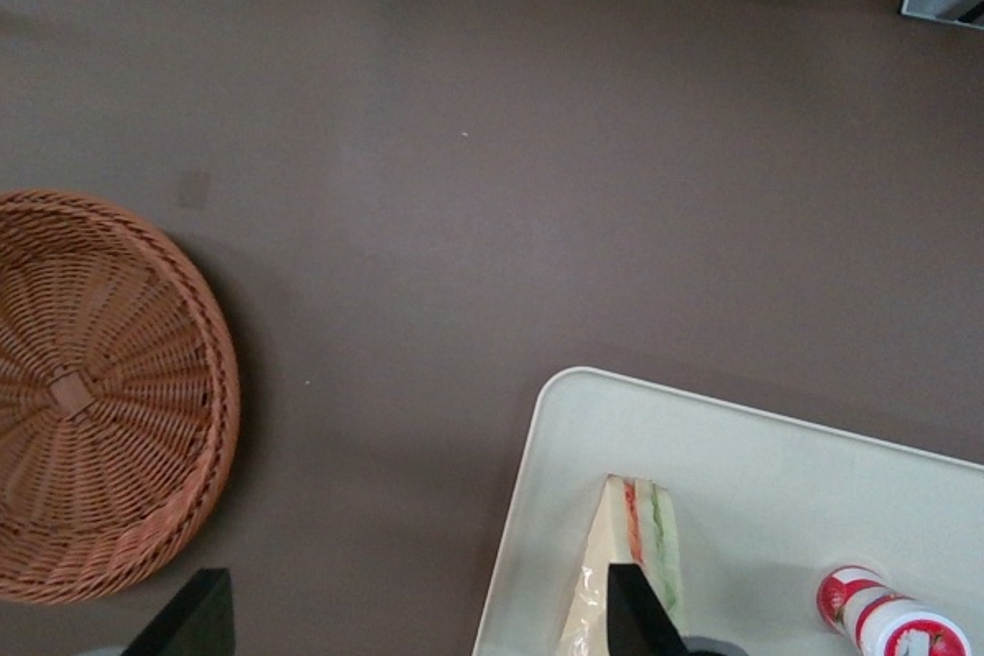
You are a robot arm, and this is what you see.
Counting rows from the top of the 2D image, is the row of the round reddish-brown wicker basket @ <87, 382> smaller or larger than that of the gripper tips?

smaller

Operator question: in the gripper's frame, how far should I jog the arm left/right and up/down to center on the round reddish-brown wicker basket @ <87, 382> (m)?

0.274 m left, then 0.032 m down

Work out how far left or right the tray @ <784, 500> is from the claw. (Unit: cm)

24.5 cm right

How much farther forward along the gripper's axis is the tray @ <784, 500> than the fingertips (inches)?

10.9 in

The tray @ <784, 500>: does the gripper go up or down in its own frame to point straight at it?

down

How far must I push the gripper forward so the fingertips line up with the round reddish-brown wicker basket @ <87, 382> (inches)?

12.7 in

